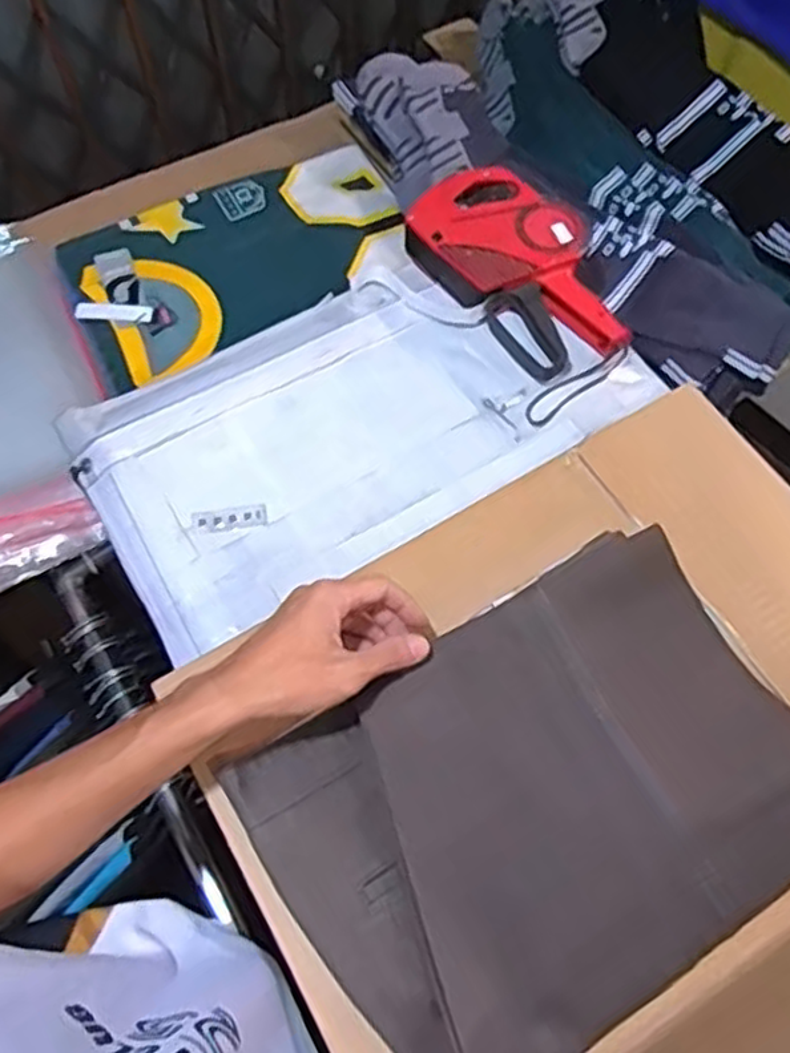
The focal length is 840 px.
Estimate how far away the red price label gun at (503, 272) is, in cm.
76.5
